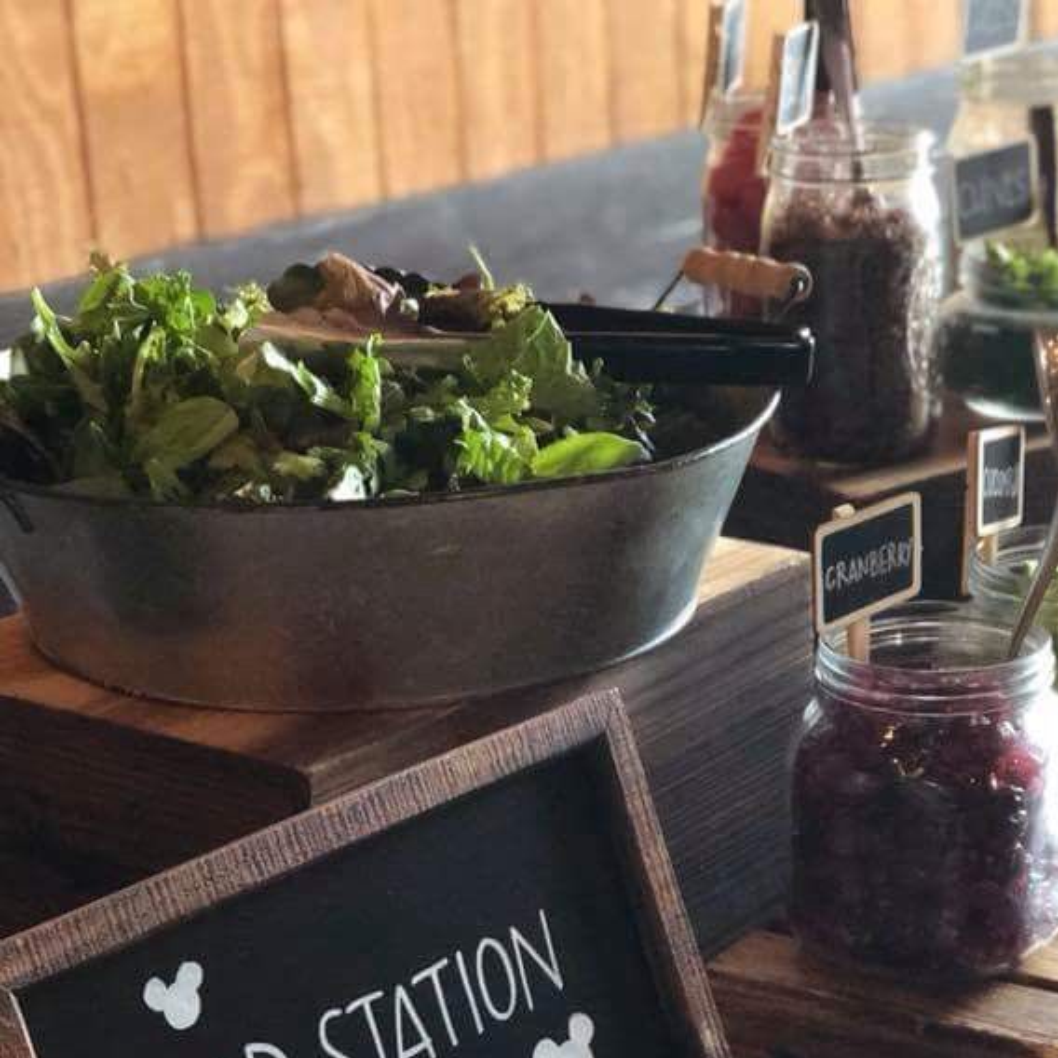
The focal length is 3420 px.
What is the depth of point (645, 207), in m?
1.85
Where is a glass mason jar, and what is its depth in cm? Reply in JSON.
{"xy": [934, 798], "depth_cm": 121.2}
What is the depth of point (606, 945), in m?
1.08
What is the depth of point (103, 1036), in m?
0.97
